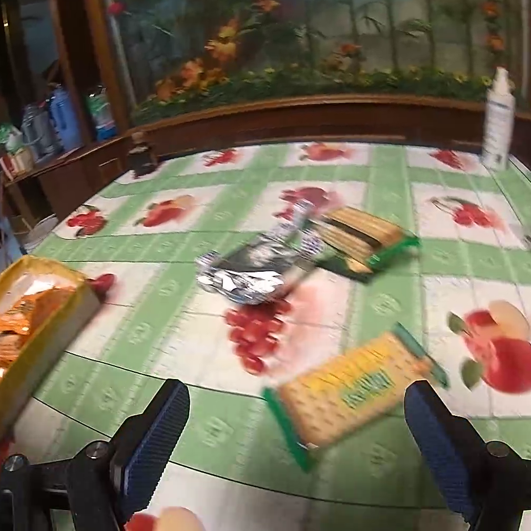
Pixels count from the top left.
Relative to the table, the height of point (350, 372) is 1.9 cm.
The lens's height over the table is 18.7 cm.
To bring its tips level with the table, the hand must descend 7.2 cm.
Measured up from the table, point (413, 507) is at 0.0 cm.
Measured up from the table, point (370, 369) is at 1.8 cm.
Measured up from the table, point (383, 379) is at 1.9 cm.
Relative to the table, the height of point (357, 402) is 1.9 cm.
